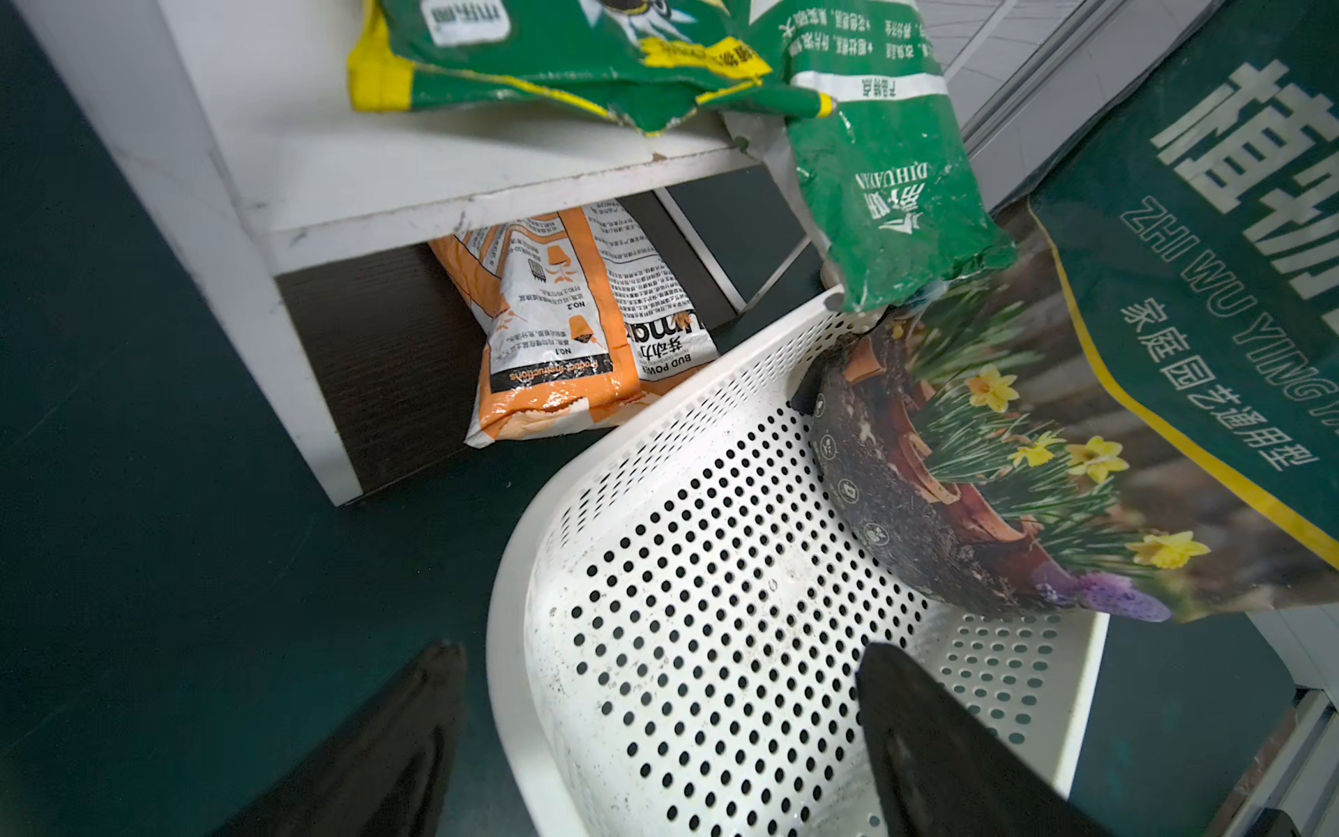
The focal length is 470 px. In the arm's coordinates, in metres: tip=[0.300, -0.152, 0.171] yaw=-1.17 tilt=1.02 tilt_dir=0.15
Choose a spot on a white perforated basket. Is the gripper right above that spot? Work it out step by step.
White perforated basket: at (690, 608)
Spot straight below the gripper: (537, 677)
Offset right in the picture ≈ 0.081 m
Offset up in the picture ≈ 0.032 m
Picture right, in the arm's axes = (cos(yaw), sin(yaw)) = (cos(-1.17), sin(-1.17)) = (0.390, -0.921)
Picture up, in the arm's axes = (-sin(yaw), cos(yaw)) = (0.921, 0.390)
Move = offset right × picture right + offset up × picture up = 0.081 × (0.390, -0.921) + 0.032 × (0.921, 0.390) = (0.061, -0.062) m
Goal = tip + move = (0.300, -0.152) + (0.061, -0.062) = (0.361, -0.214) m
Length of the move = √(0.061² + (-0.062)²) = 0.087 m
Lined up (within 0.02 m)? 0.087 ≥ 0.02, so no
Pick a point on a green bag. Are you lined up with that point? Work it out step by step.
Green bag: at (639, 62)
Spot straight below the gripper: (537, 677)
Offset right in the picture ≈ -0.025 m, after correcting for the viewing angle (in raw pixels, the point is right of the landing spot)
Offset up in the picture ≈ 0.104 m
Picture right, in the arm's axes = (cos(yaw), sin(yaw)) = (cos(-1.17), sin(-1.17)) = (0.390, -0.921)
Picture up, in the arm's axes = (-sin(yaw), cos(yaw)) = (0.921, 0.390)
Move = offset right × picture right + offset up × picture up = -0.025 × (0.390, -0.921) + 0.104 × (0.921, 0.390) = (0.086, 0.064) m
Goal = tip + move = (0.300, -0.152) + (0.086, 0.064) = (0.386, -0.088) m
Length of the move = √(0.086² + 0.064²) = 0.107 m
Lined up (within 0.02 m)? 0.107 ≥ 0.02, so no
